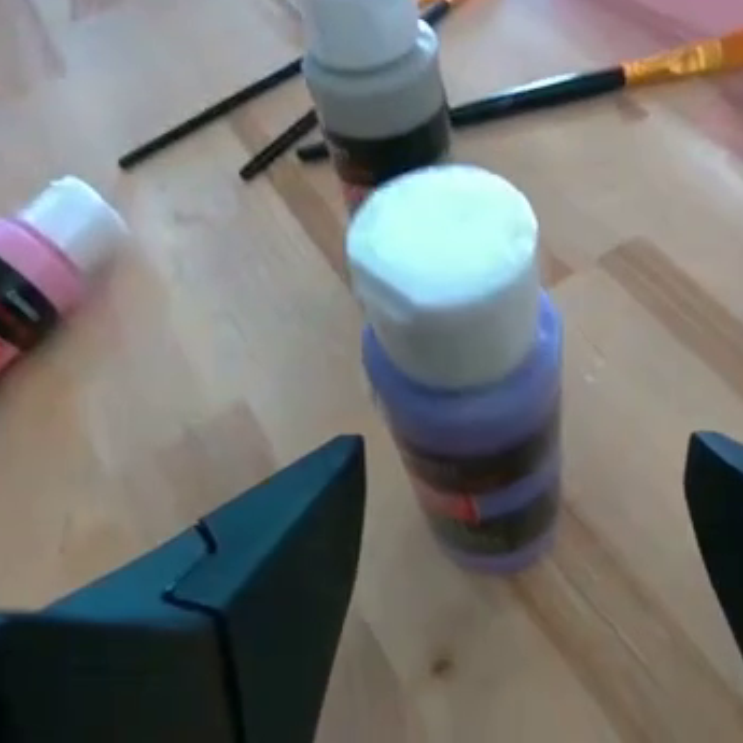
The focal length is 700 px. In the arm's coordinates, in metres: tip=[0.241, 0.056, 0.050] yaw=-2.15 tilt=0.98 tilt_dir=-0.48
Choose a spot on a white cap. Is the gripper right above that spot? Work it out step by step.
White cap: pixel (444, 227)
Spot straight below the gripper: (566, 591)
Offset right in the picture ≈ -0.010 m
Offset up in the picture ≈ 0.020 m
Picture right, in the arm's axes = (cos(yaw), sin(yaw)) = (cos(-2.15), sin(-2.15)) = (-0.547, -0.837)
Picture up, in the arm's axes = (-sin(yaw), cos(yaw)) = (0.837, -0.547)
Move = offset right × picture right + offset up × picture up = -0.010 × (-0.547, -0.837) + 0.020 × (0.837, -0.547) = (0.022, -0.003) m
Goal = tip + move = (0.241, 0.056) + (0.022, -0.003) = (0.263, 0.053) m
Distance to move = √(0.022² + (-0.003)²) = 0.022 m
Lined up (within 0.02 m)? 0.022 ≥ 0.02, so no
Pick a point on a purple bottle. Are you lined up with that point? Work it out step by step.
Purple bottle: pixel (464, 319)
Spot straight below the gripper: (566, 591)
Offset right in the picture ≈ -0.008 m
Offset up in the picture ≈ 0.009 m
Picture right, in the arm's axes = (cos(yaw), sin(yaw)) = (cos(-2.15), sin(-2.15)) = (-0.547, -0.837)
Picture up, in the arm's axes = (-sin(yaw), cos(yaw)) = (0.837, -0.547)
Move = offset right × picture right + offset up × picture up = -0.008 × (-0.547, -0.837) + 0.009 × (0.837, -0.547) = (0.012, 0.002) m
Goal = tip + move = (0.241, 0.056) + (0.012, 0.002) = (0.253, 0.058) m
Distance to move = √(0.012² + 0.002²) = 0.012 m
Lined up (within 0.02 m)? 0.012 < 0.02, so yes
